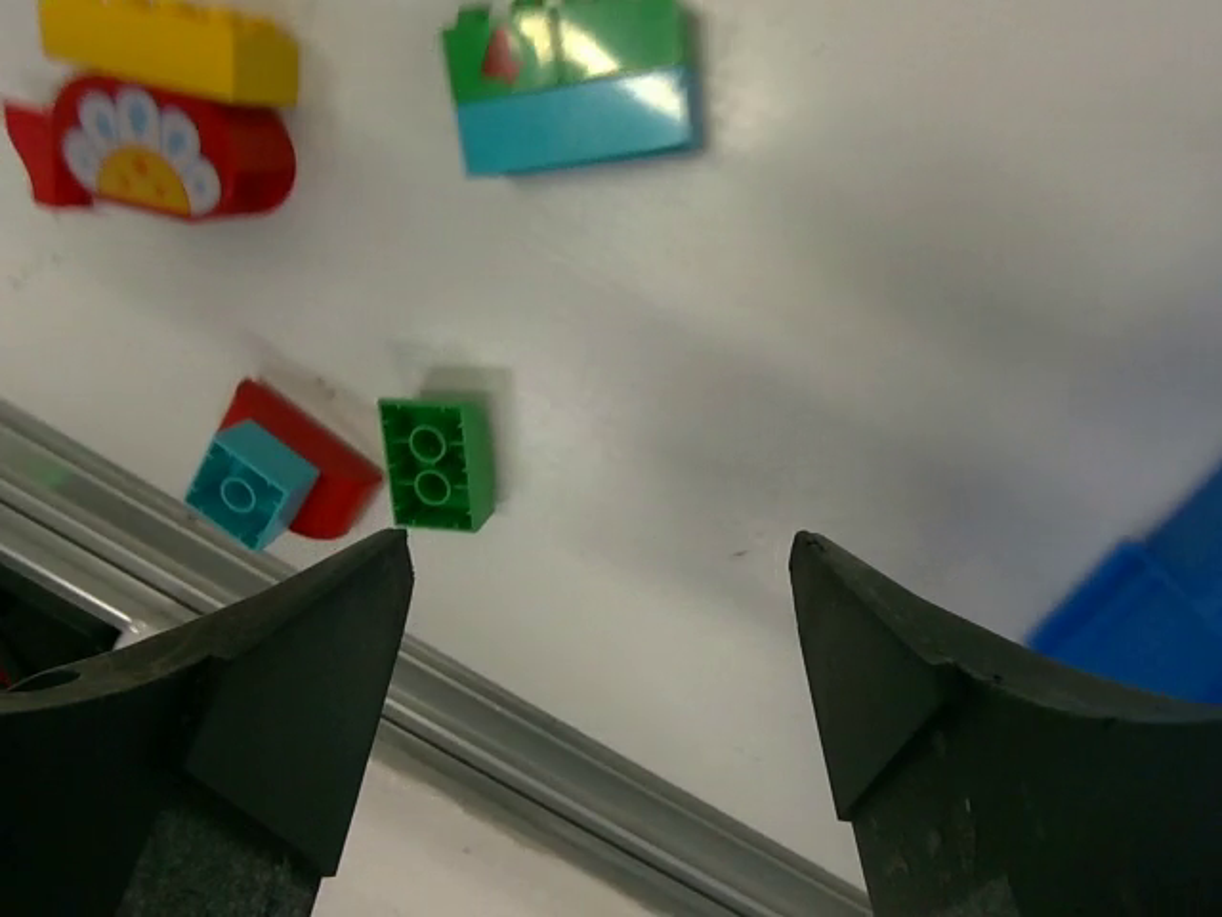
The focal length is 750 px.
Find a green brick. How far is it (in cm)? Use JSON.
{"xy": [440, 440], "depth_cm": 26.1}
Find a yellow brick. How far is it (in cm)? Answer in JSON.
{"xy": [210, 52], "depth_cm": 21.2}
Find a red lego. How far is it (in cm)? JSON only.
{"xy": [350, 478], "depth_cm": 27.2}
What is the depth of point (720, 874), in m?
0.340
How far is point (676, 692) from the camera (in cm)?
29.6
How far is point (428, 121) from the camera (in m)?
0.237
